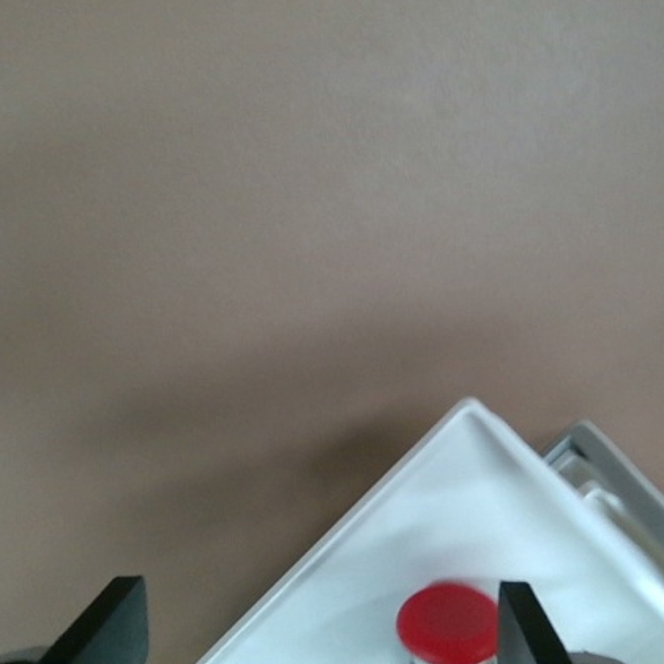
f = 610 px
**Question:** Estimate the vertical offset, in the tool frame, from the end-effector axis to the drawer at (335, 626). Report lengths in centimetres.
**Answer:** down: 6.0 cm

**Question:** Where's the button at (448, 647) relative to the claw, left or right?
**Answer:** right

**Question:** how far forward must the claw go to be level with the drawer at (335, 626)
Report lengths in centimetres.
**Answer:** roughly 9.4 cm

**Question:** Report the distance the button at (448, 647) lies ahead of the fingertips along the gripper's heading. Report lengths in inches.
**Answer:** roughly 2.4 in

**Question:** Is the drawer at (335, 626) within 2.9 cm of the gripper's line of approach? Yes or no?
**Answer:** no

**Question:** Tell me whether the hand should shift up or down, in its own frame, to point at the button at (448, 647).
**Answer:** down

